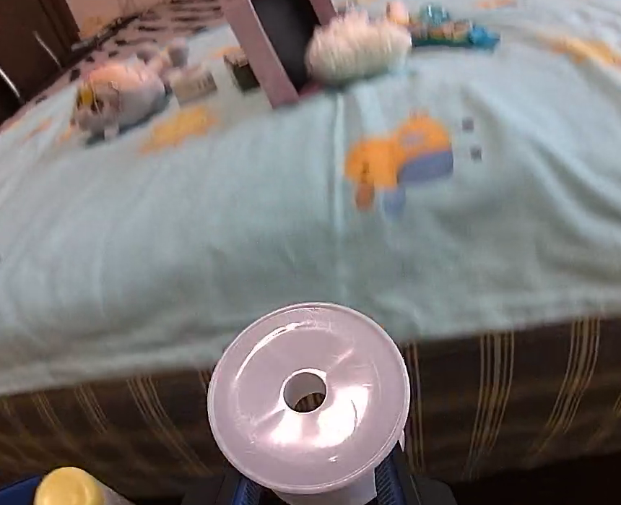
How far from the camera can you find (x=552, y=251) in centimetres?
15.5

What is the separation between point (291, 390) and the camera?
102 mm

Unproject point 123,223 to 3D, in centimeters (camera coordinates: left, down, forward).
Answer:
(9.6, -1.8, 21.7)

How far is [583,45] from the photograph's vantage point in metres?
0.24

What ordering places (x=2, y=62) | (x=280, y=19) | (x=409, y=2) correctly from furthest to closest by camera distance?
(x=2, y=62) > (x=409, y=2) > (x=280, y=19)

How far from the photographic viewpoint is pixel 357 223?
0.17 metres

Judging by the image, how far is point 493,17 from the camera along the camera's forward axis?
0.33m

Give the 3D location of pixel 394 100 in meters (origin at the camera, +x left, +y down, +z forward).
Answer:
(-0.042, -0.079, 0.218)

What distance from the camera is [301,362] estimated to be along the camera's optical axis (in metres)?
0.10

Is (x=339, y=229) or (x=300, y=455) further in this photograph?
(x=339, y=229)

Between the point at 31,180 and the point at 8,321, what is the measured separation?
7.05 inches

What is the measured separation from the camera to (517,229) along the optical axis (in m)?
0.16

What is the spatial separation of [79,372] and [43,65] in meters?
1.84

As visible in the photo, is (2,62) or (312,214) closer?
(312,214)

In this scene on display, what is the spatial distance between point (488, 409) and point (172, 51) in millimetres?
371

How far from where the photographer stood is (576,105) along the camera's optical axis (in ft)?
0.61

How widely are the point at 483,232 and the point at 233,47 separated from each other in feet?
1.30
